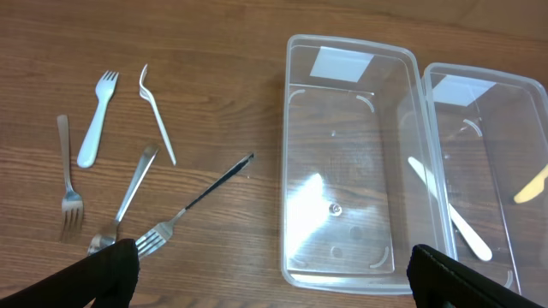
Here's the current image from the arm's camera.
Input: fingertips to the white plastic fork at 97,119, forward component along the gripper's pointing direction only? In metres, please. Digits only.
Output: 0.31
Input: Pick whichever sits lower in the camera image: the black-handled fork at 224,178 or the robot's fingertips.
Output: the robot's fingertips
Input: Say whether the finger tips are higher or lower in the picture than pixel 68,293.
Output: higher
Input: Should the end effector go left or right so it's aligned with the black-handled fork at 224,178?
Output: left
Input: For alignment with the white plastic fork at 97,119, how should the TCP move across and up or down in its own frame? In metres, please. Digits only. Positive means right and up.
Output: -0.26, -0.06
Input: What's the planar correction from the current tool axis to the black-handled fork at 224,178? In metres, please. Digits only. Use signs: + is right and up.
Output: -0.07, -0.13
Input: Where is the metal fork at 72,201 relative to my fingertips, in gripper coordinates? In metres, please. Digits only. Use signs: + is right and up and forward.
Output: -0.26, -0.14, 0.22
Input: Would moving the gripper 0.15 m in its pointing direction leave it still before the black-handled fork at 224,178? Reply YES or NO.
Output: YES
